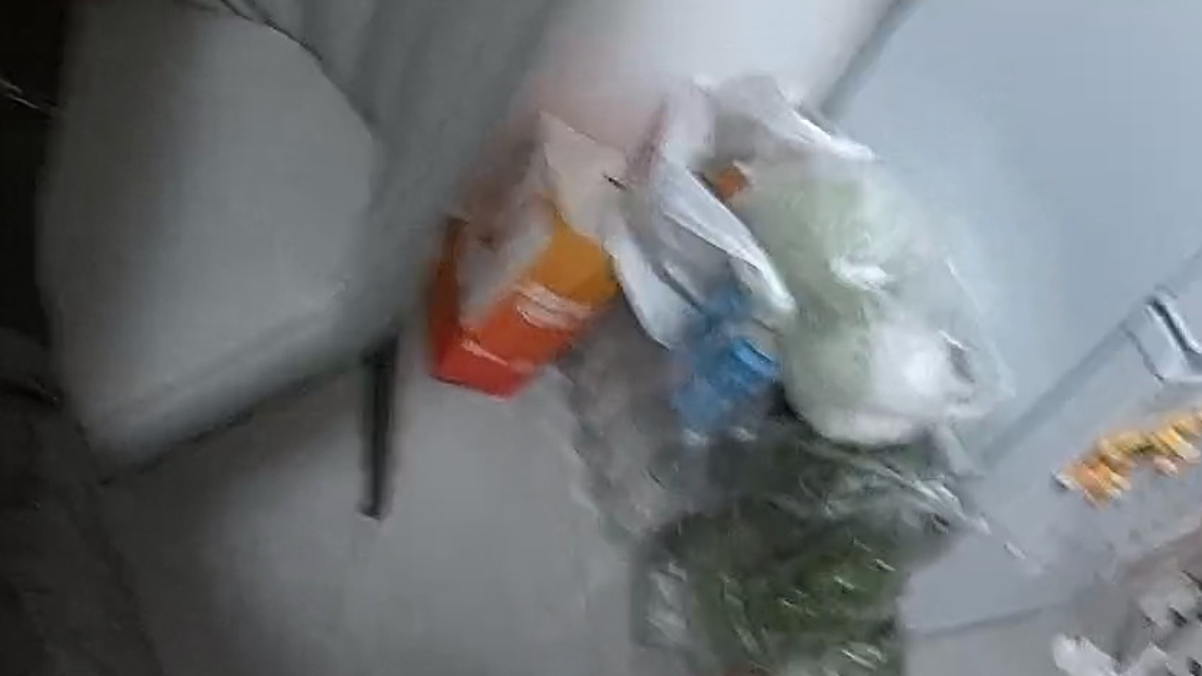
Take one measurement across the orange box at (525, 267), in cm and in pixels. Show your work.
Real span ≈ 33.1 cm
Edges: (436, 376), (619, 156)
Apparent span = sqrt((619 - 436)^2 + (376 - 156)^2) = 286 px
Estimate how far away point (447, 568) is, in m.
0.905
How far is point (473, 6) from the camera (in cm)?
40.9
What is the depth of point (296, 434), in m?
0.886
